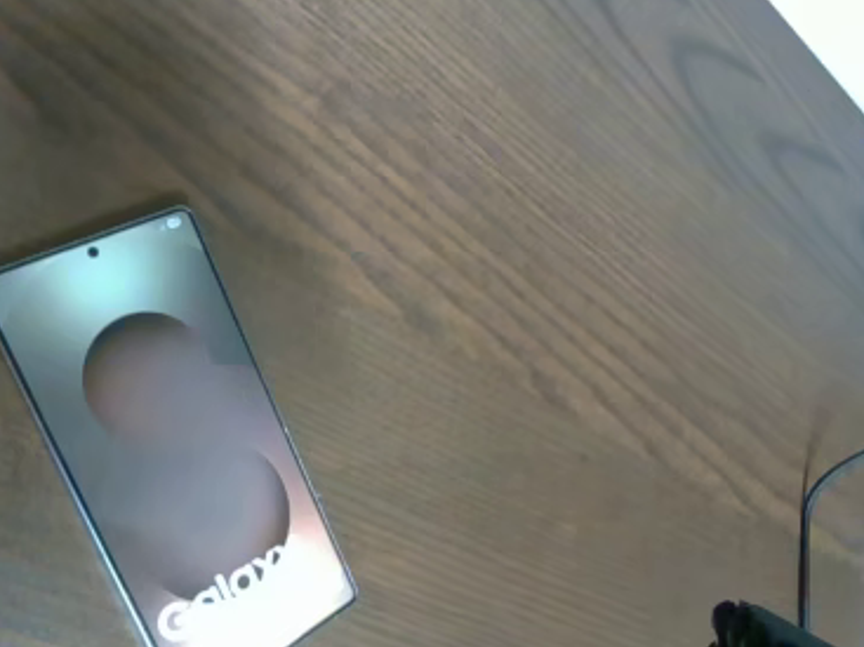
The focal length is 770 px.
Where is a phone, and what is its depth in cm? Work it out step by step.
Location: (107, 311)
Opposite edges: (76, 500), (274, 407)
Span in pixels = sqrt((274 - 76)**2 + (500 - 407)**2) = 219 px
Physical span ~ 7.5 cm
Distance from the camera = focal length * physical span / span in pixels = 770 * 7.5 / 219 = 26.4 cm
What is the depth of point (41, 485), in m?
0.247
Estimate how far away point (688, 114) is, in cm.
46.6
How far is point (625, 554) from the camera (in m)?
0.403
